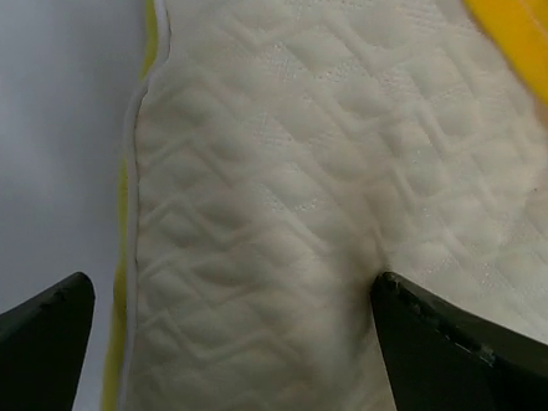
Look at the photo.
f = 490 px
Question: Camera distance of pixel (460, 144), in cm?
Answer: 15.3 cm.

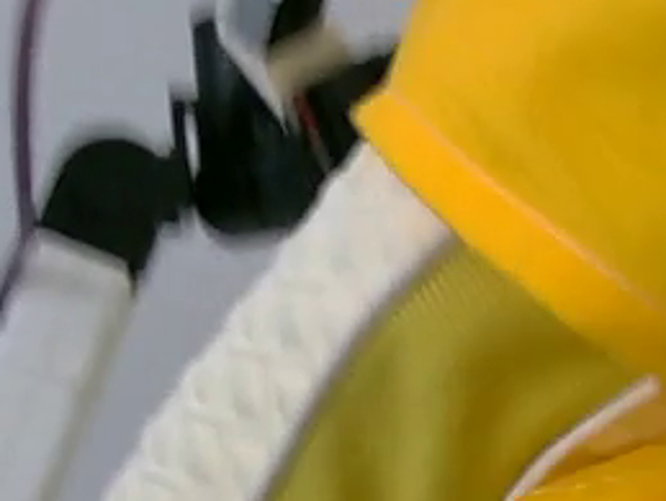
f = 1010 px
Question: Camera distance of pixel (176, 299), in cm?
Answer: 75.4 cm.

